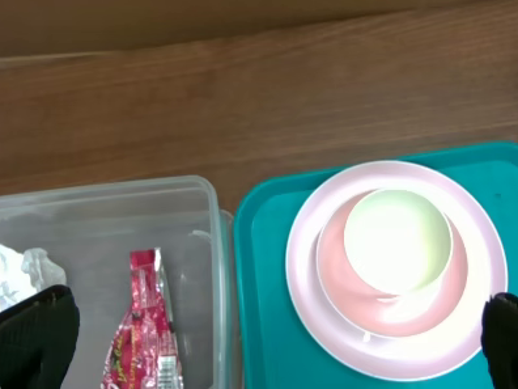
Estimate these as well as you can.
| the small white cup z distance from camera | 303 mm |
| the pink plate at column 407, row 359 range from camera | 343 mm |
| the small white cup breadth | 74 mm |
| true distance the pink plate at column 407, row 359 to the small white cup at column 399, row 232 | 118 mm |
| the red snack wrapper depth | 357 mm |
